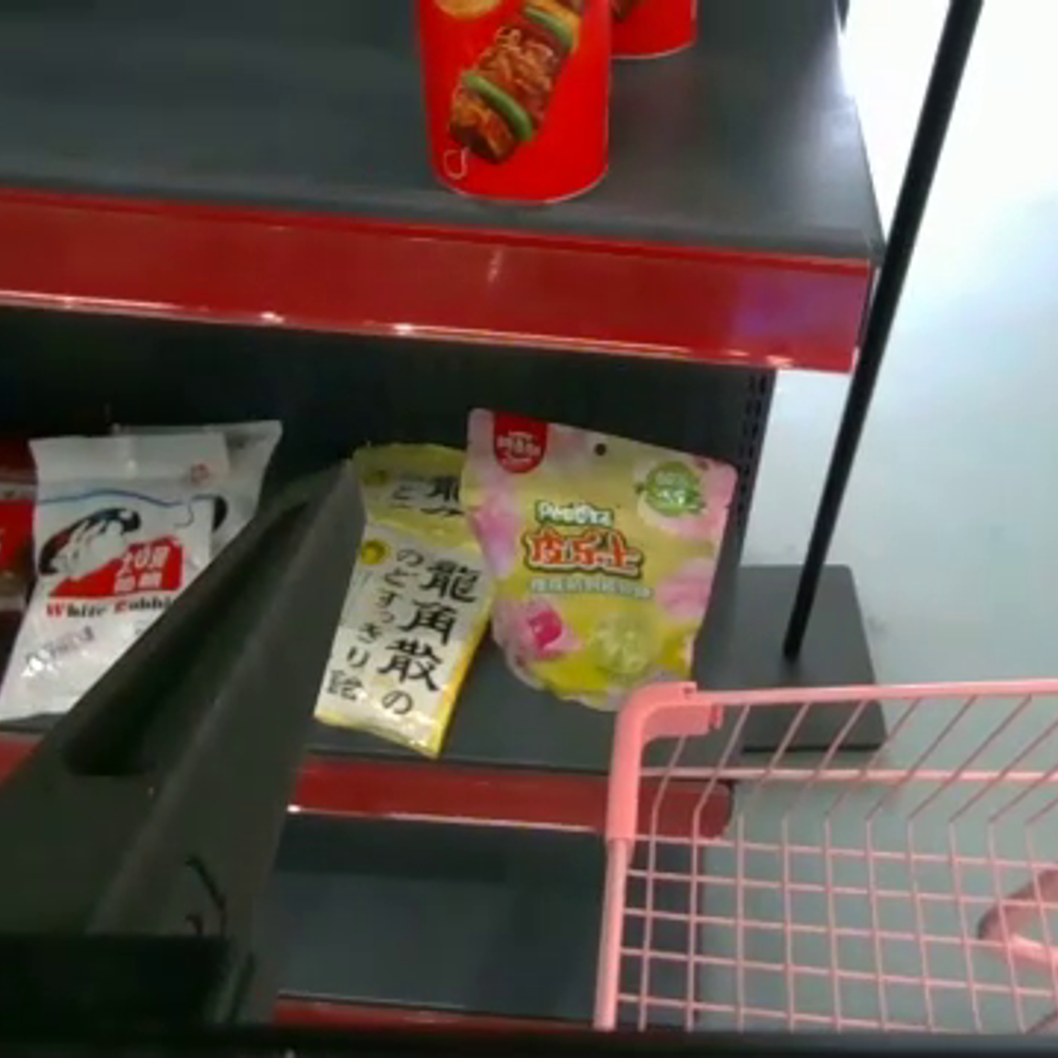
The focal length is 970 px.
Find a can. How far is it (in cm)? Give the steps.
Position in the image: (515, 54)
Opposite edges: (427, 101), (606, 101)
Size in pixels = 606 - 427 = 179 px
Physical size: about 6.0 cm
Depth = focal length * physical size / size in pixels = 970 * 6.0 / 179 = 32.5 cm
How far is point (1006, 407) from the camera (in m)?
1.82
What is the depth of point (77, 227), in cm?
33.8
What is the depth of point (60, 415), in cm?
83.8
